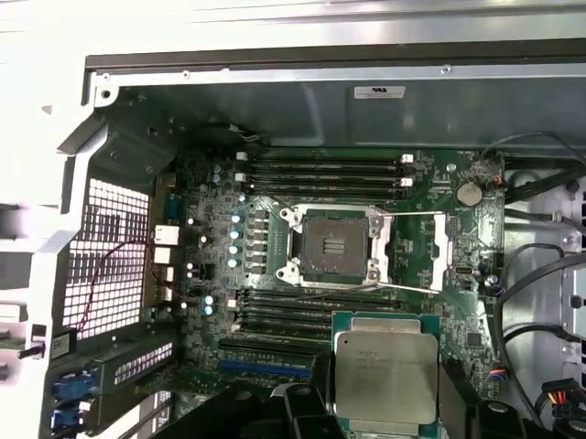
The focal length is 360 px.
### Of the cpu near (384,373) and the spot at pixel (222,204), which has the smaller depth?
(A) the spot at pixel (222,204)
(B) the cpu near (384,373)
B

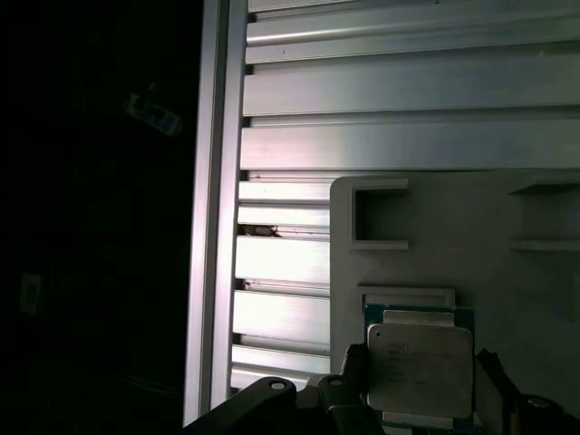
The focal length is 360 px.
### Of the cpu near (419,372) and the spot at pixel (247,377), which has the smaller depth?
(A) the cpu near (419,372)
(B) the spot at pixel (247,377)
A

